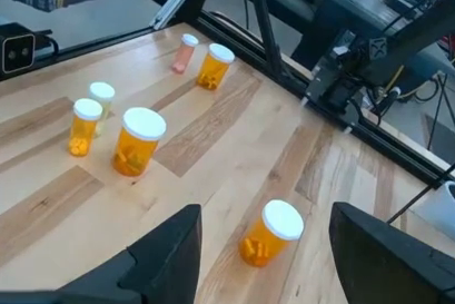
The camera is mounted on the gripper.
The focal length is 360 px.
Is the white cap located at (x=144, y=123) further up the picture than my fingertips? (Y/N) Y.
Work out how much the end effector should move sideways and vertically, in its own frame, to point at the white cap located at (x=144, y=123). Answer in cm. The alignment correction needed for the white cap located at (x=144, y=123) in the end effector's frame is 10.4 cm left and 4.1 cm down.
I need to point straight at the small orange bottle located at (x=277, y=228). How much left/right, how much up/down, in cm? Slide 3.2 cm right and 13.4 cm down.
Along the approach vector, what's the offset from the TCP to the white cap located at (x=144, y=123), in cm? That'd be 26.3 cm.
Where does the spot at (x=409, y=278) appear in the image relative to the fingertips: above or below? In the image, the spot at (x=409, y=278) is below the fingertips.
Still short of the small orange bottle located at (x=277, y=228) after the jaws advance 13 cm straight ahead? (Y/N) Y
